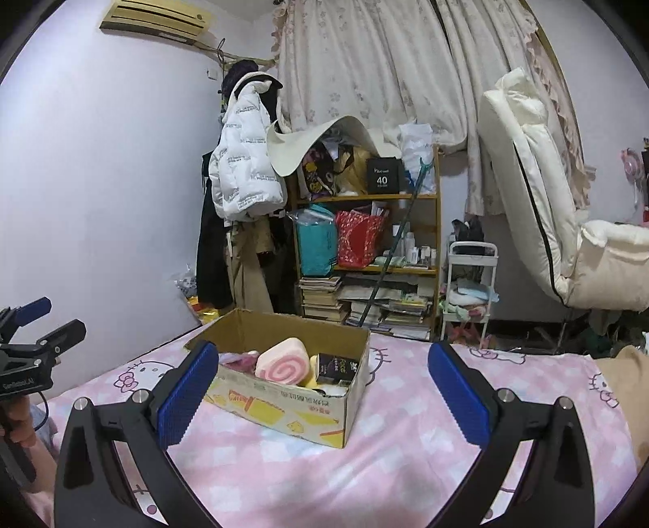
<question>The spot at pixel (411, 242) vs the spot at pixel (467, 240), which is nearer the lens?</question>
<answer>The spot at pixel (467, 240)</answer>
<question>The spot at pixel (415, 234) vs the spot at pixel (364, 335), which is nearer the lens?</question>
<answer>The spot at pixel (364, 335)</answer>
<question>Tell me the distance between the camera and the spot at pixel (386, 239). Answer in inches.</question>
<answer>About 47.0 inches</answer>
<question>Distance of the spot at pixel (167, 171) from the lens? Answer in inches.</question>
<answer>About 43.7 inches</answer>
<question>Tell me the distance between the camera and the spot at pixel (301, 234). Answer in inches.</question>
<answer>About 45.1 inches</answer>
